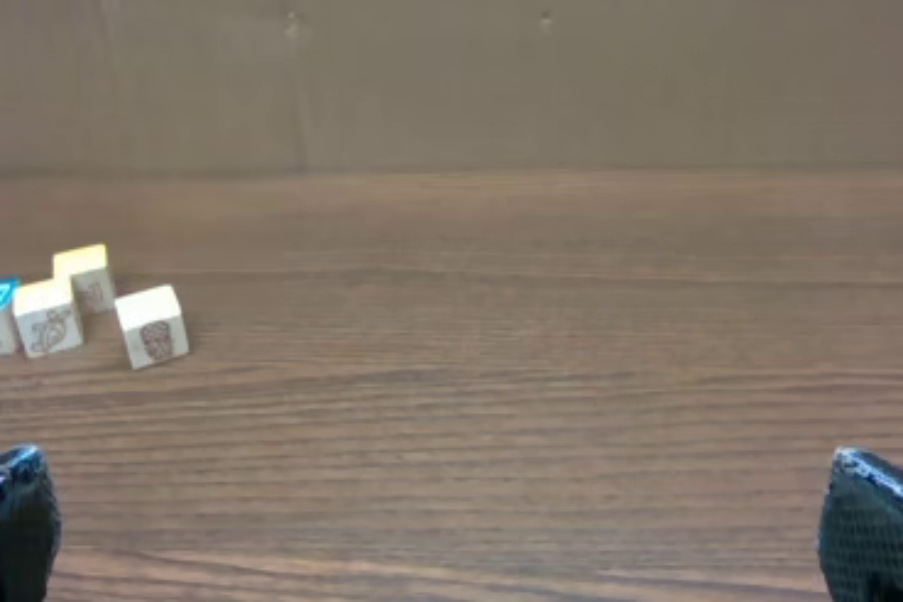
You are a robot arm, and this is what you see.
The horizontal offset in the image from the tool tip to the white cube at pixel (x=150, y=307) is 0.153 m to the left.
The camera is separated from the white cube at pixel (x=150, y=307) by 0.424 m.
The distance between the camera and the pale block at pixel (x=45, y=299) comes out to 0.436 m.
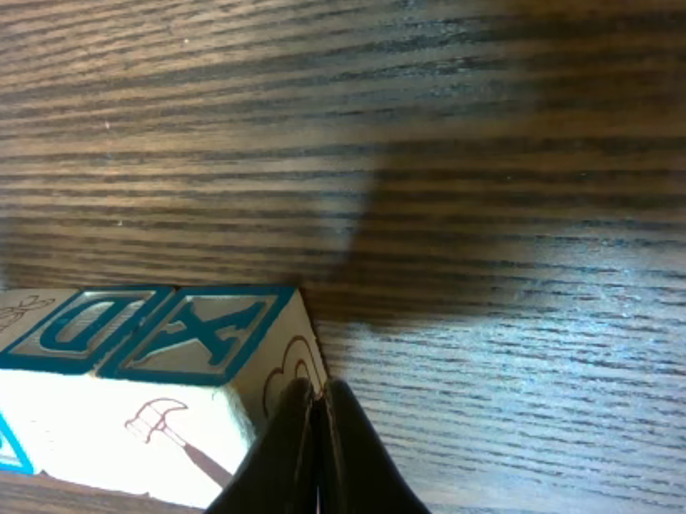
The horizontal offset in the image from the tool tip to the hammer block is 0.036 m to the left.
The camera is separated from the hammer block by 0.092 m.
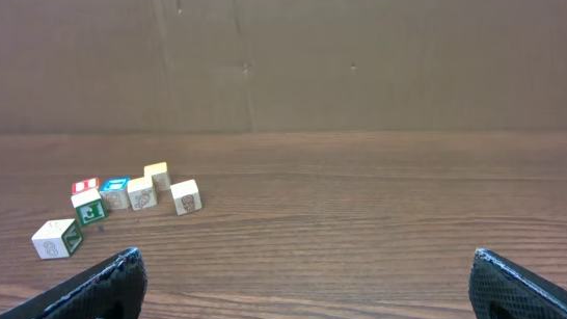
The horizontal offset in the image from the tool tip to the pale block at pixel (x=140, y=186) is 0.215 m to the left.
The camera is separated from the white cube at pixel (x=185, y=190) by 0.422 m.
